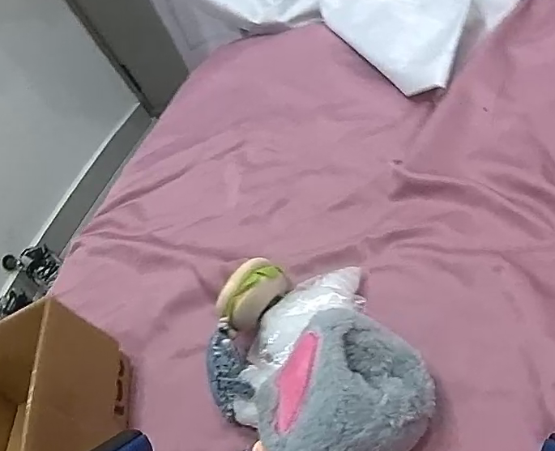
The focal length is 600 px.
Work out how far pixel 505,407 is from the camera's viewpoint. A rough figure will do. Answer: 28 cm.
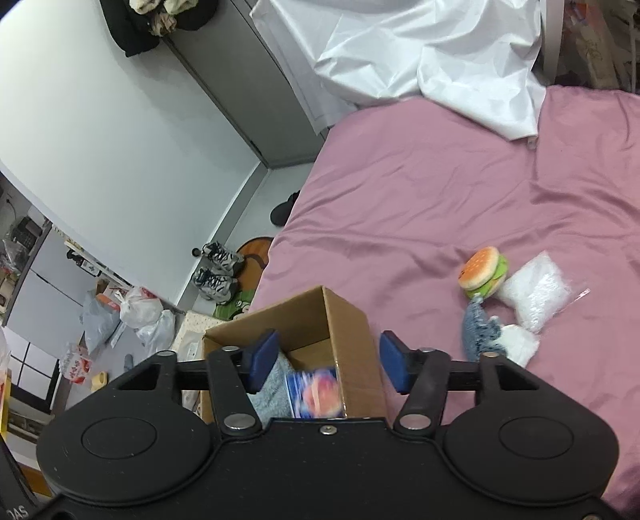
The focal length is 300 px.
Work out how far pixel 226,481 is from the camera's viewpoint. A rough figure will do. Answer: 4 cm.
